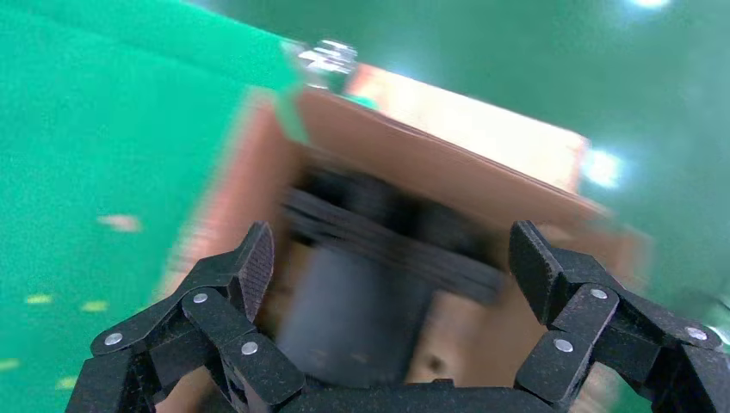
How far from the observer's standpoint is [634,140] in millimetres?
462

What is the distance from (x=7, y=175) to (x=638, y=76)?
2.647 feet

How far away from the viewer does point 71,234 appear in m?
0.463

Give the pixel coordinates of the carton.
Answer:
(483, 171)

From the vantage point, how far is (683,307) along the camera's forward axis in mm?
448

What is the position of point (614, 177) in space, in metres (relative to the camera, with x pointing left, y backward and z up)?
(-0.304, -0.459, 0.041)

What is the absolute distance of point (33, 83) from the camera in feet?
1.575

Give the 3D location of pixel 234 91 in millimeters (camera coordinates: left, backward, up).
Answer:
(168, -474, 151)

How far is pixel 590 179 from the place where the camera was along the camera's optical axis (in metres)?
0.460

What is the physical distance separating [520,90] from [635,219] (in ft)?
0.696

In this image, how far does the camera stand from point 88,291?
0.455 meters

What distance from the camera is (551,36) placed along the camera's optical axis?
47.3 cm

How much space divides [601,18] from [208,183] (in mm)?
539

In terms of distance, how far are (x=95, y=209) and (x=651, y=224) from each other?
688mm

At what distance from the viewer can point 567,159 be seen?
0.460m
